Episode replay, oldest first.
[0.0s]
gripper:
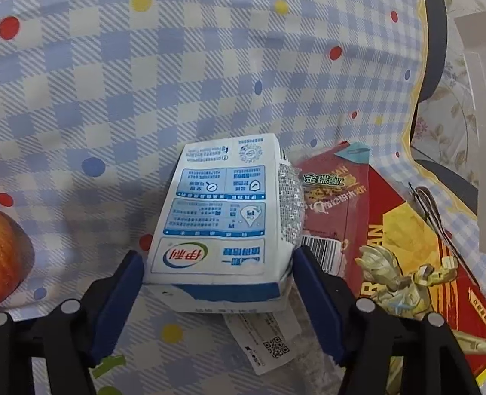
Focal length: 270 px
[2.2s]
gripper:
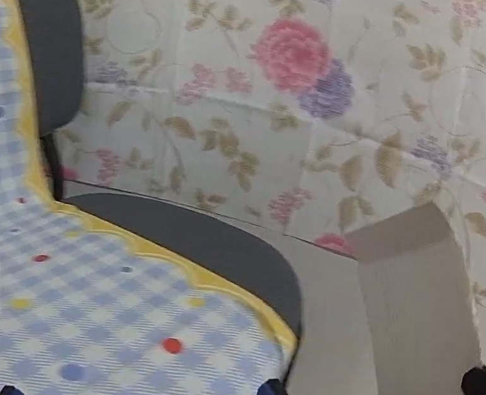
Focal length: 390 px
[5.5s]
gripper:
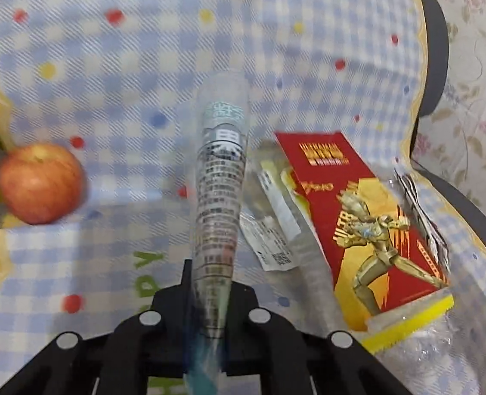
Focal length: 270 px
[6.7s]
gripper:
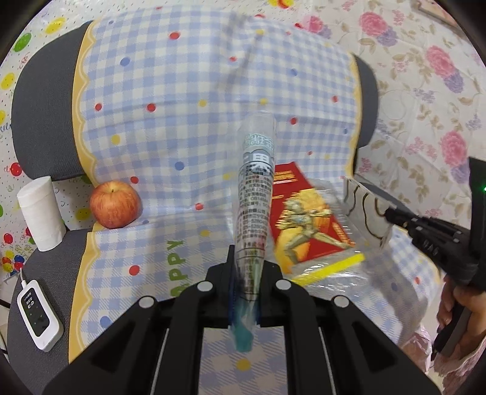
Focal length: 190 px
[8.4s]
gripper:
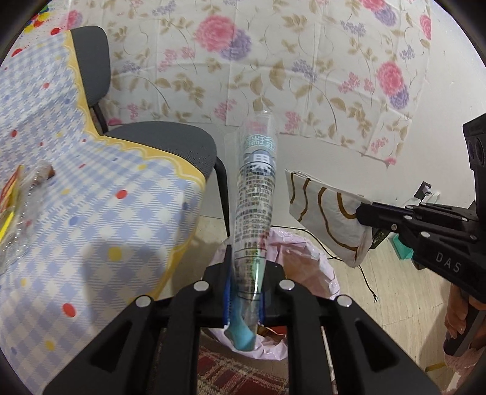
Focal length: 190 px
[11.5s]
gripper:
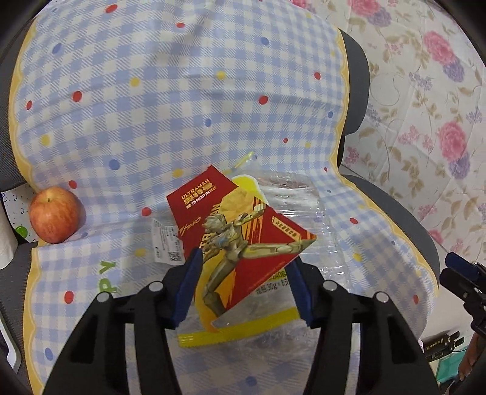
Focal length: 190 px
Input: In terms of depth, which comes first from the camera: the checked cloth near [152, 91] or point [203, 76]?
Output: The checked cloth near [152, 91]
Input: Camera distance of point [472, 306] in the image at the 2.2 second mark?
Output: 18.1 cm
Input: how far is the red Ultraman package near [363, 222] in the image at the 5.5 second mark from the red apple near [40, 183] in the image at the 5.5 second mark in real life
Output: 25.1 cm
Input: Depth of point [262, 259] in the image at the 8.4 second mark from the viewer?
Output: 8.9 cm
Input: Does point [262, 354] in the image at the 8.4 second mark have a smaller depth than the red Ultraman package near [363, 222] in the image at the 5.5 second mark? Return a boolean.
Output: False
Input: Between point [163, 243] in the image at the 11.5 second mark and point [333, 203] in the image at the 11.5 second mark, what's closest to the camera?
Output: Point [163, 243] in the image at the 11.5 second mark
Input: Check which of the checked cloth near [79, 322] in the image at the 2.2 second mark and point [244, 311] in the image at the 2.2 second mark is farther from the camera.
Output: Point [244, 311] in the image at the 2.2 second mark
